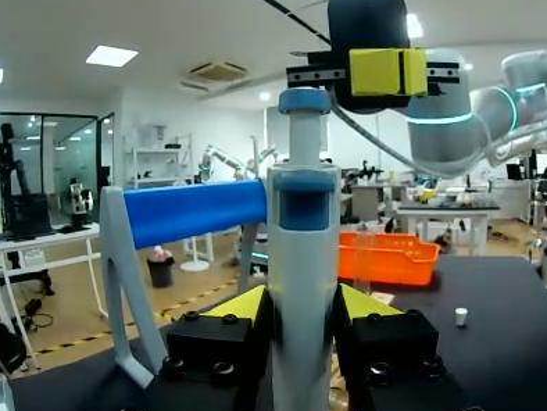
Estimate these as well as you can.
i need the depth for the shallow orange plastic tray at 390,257 From where the picture was taken, the shallow orange plastic tray at 390,257 is about 0.64 m away.
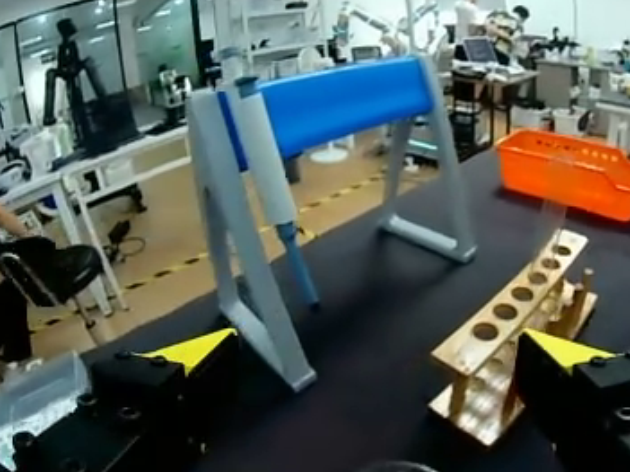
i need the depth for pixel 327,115 From where the picture was taken, pixel 327,115 is about 0.35 m away.
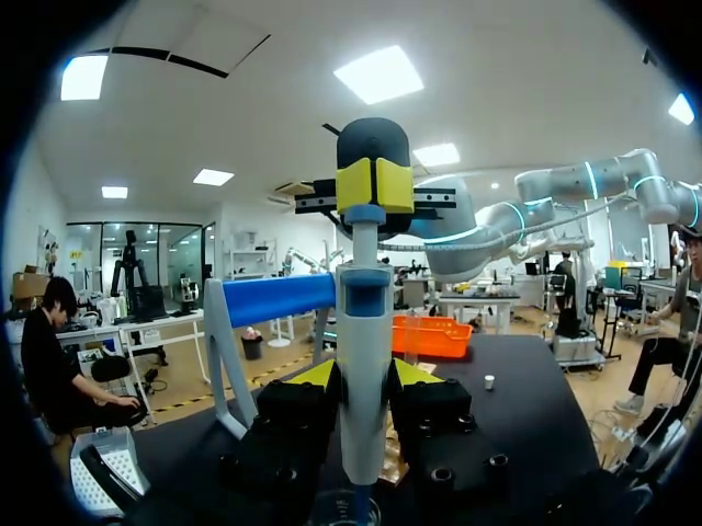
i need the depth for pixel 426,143 From where the picture was taken, pixel 426,143 is about 2.65 m away.
